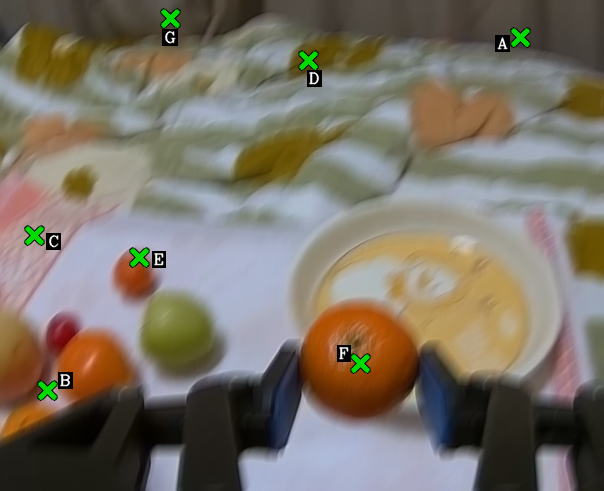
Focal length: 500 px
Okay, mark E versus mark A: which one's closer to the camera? mark E
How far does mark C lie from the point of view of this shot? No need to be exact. 504 mm
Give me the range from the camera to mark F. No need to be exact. 127 mm
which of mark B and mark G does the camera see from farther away mark G
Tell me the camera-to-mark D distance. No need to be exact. 1188 mm
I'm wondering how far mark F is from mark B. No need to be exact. 326 mm
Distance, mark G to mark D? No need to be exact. 527 mm
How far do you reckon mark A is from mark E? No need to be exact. 1335 mm
